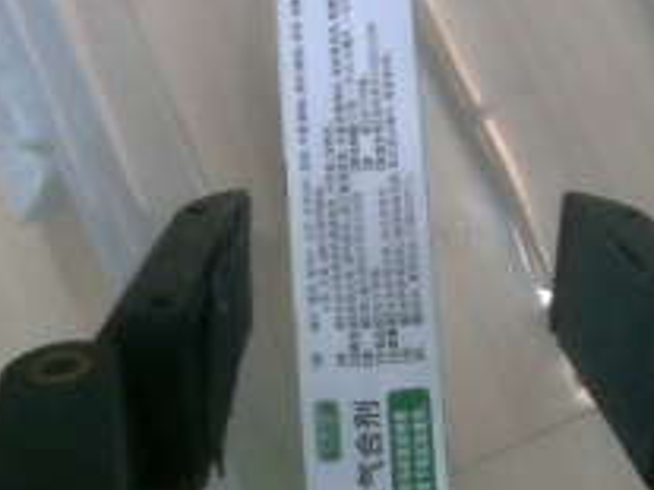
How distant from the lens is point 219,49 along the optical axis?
23.3 cm

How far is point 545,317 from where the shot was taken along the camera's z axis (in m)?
0.229

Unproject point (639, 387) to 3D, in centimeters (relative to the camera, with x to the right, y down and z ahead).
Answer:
(3.7, 1.7, 8.1)

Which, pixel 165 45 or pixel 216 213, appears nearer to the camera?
pixel 216 213

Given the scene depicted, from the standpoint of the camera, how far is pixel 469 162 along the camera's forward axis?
0.756ft

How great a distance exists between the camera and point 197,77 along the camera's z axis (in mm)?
234

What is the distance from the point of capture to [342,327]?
0.132 m

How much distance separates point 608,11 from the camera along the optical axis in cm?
22.8

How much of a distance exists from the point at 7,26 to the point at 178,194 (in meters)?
0.104

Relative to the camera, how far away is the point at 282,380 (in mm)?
232

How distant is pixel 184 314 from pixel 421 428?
0.071 m

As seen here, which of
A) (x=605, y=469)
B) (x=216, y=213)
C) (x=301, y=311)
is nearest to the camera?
(x=216, y=213)

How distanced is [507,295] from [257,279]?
0.084 m

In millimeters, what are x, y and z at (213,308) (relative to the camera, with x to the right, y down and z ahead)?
(-13, 7, 80)

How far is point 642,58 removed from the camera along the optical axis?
0.228m

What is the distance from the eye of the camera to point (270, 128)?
233 mm

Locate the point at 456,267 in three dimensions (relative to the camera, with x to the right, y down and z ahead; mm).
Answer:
(43, 7, 230)

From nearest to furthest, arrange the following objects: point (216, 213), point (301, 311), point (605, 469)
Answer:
point (216, 213) < point (301, 311) < point (605, 469)

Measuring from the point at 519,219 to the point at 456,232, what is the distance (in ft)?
0.071

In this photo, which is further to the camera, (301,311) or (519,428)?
(519,428)

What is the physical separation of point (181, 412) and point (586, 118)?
0.196 m

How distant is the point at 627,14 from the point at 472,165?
75mm
